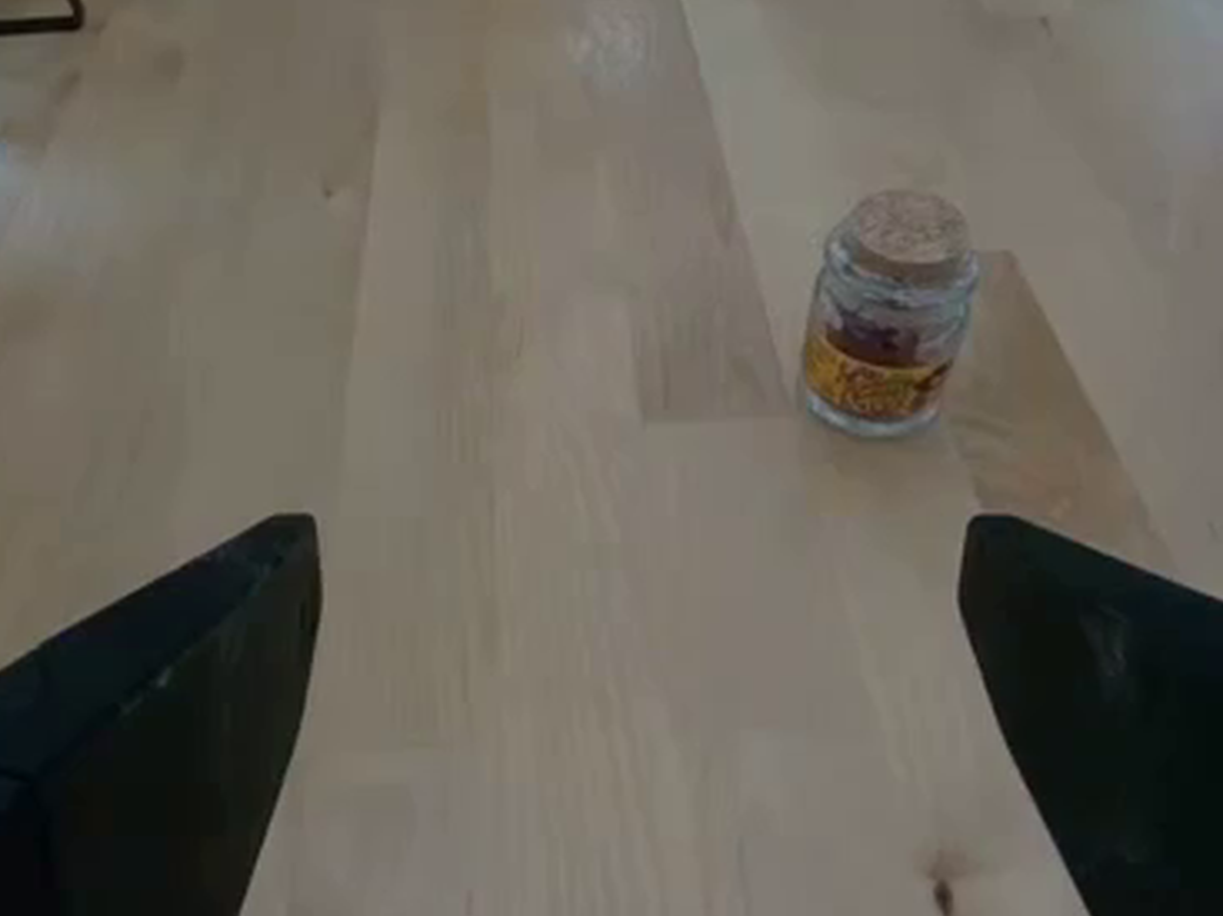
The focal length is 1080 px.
Could you tell me the width of the small cork-topped spice jar seen at [898, 258], in inches? Number only.

1.5

I want to know how far the small cork-topped spice jar seen at [898, 258] is from the camera. (in inches) Number only.

10.4

how long the small cork-topped spice jar seen at [898, 258] is, in inches? Number only.

2.6

